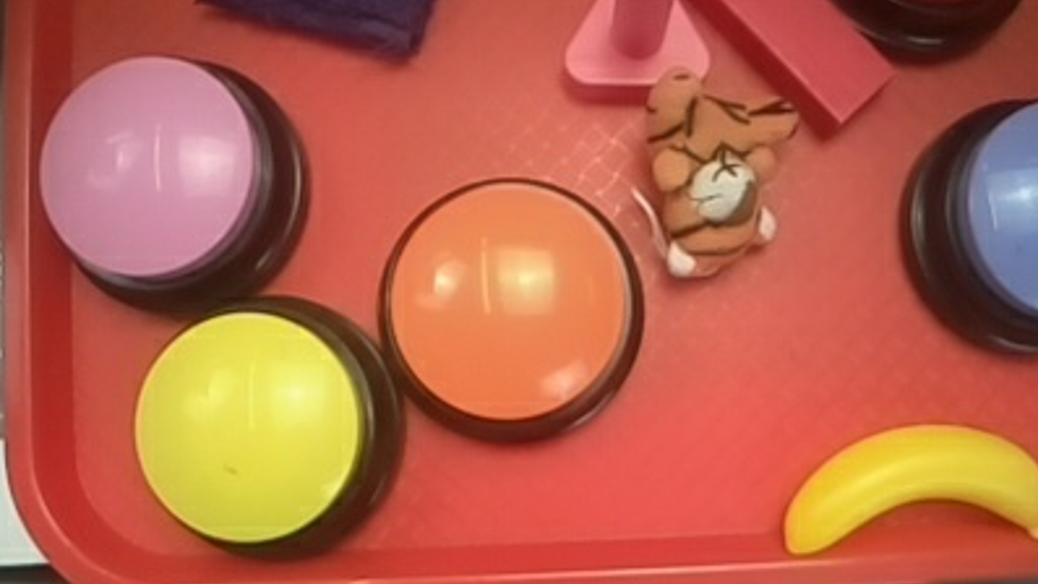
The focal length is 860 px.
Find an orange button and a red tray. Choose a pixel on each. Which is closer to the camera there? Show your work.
Orange button: at (512, 303), depth ≈ 26.0 cm
Red tray: at (562, 530), depth ≈ 28.9 cm
Comparison: 26.0 < 28.9
Answer: orange button
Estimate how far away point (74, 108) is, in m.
0.261
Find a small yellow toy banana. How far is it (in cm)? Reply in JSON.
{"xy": [919, 488], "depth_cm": 27.1}
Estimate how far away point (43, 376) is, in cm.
28.0
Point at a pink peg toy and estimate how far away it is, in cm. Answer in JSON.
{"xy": [648, 22], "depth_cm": 25.9}
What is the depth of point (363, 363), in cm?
27.2
